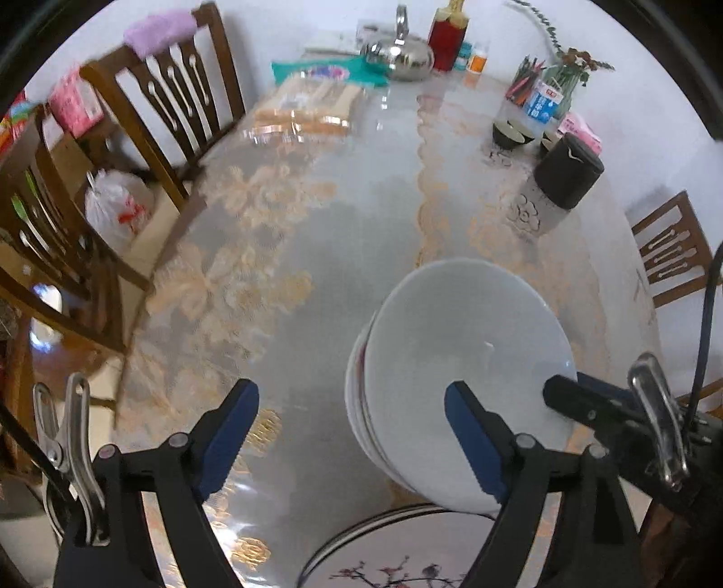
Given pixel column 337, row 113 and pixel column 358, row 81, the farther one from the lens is pixel column 358, row 81.
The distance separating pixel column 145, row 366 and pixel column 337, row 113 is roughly 35.5 cm.
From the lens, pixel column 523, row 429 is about 12.5 cm away.
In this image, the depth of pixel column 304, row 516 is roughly 17.2 cm.
